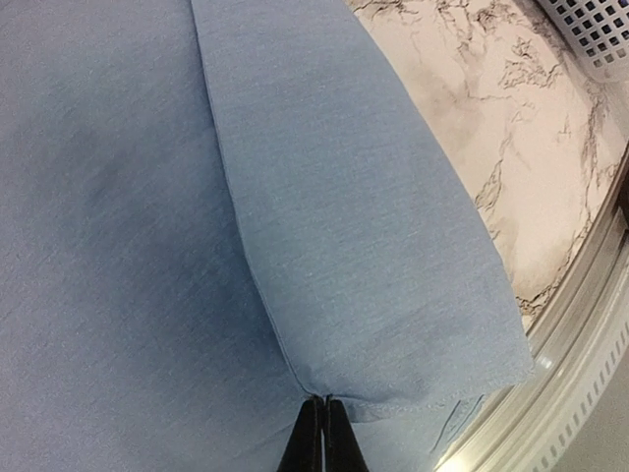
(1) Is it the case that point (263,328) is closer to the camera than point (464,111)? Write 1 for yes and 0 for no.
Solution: 1
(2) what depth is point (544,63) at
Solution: around 18.4 centimetres
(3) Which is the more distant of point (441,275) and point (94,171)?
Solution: point (441,275)
